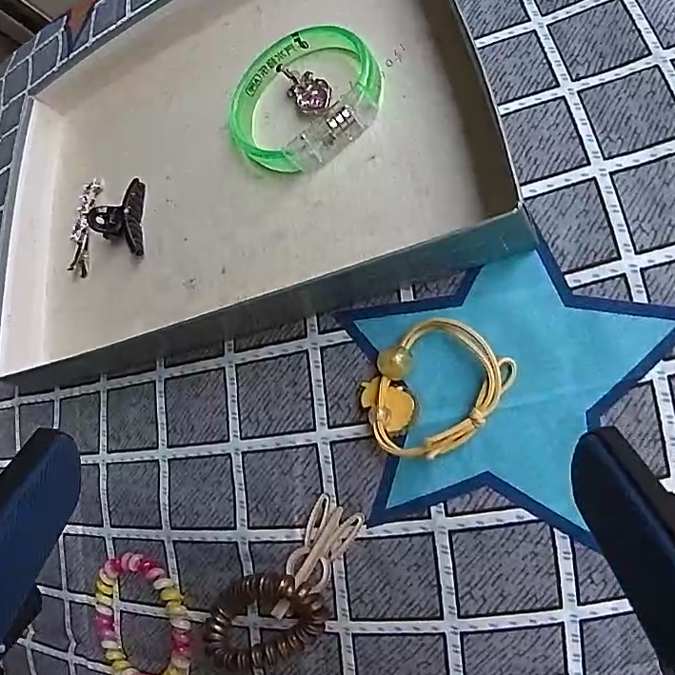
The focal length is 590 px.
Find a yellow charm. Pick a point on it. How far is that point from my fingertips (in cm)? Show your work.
Where the fingertips would meet: pixel (327, 429), depth ≈ 12.9 cm
Yellow charm: pixel (395, 409), depth ≈ 20.9 cm
Ahead = object depth − fingertip depth = 20.9 − 12.9 = 8.0 cm
Right of the fingertips ≈ 2.5 cm
Down from the fingertips ≈ 1.5 cm
Distance = √(ahead² + right² + down²) = √(8.0² + 2.5² + 1.5²) = 8.5 cm
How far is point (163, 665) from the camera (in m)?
0.223
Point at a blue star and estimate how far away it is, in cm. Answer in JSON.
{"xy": [580, 349], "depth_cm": 18.8}
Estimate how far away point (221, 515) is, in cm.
23.5
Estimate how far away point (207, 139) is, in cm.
30.3
